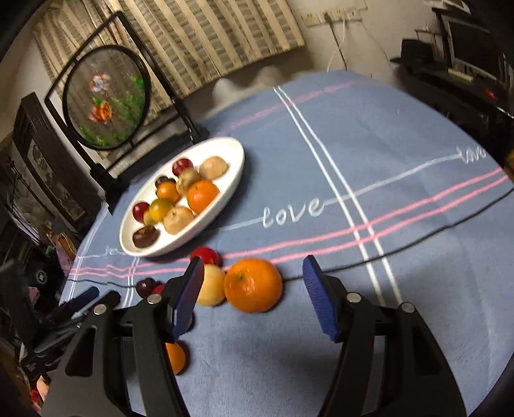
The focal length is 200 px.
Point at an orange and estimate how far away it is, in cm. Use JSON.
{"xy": [253, 285], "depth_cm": 13.2}
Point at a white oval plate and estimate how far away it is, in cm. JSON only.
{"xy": [224, 189], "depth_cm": 22.0}
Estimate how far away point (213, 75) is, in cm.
82.8
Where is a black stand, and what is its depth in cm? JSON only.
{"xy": [106, 96], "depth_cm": 32.1}
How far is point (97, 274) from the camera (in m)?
0.297
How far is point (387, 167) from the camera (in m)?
0.170
